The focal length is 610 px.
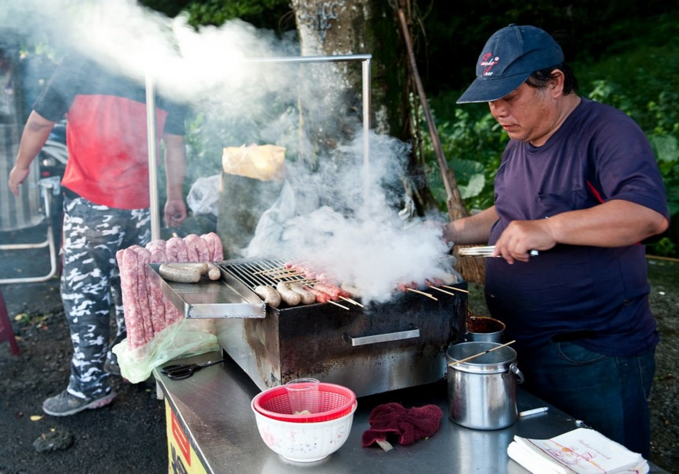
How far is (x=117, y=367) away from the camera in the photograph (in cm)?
554

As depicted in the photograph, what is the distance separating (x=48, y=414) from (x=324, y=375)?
347 centimetres

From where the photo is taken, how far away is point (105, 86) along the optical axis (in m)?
4.60

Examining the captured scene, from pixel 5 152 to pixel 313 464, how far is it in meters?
7.94

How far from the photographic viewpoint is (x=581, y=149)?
252 centimetres

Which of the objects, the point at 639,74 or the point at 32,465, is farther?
the point at 639,74

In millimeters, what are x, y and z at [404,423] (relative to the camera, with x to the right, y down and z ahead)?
(231, 663, 2170)

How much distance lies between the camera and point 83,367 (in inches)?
186

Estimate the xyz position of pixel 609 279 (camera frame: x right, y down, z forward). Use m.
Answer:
(1.12, 0.18, 2.54)

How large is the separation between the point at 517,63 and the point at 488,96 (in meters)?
0.18

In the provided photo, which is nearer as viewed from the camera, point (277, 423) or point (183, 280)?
point (277, 423)

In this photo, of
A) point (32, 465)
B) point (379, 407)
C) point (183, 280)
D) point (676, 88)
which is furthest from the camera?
point (676, 88)

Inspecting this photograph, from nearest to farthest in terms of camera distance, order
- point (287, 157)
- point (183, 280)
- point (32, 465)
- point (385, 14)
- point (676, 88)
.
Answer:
point (183, 280) → point (32, 465) → point (385, 14) → point (287, 157) → point (676, 88)

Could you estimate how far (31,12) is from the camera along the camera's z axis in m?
5.57

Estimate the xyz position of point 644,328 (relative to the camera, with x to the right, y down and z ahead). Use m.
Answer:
(1.30, 0.39, 2.61)

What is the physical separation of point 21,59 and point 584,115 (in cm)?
874

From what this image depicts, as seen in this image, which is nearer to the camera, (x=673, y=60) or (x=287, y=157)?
(x=287, y=157)

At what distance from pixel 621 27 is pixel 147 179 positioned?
1186 centimetres

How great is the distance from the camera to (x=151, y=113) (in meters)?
3.87

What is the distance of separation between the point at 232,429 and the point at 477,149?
9094mm

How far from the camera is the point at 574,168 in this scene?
2.54m

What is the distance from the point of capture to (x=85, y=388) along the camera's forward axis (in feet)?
15.9

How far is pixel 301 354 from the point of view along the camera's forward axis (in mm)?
2307
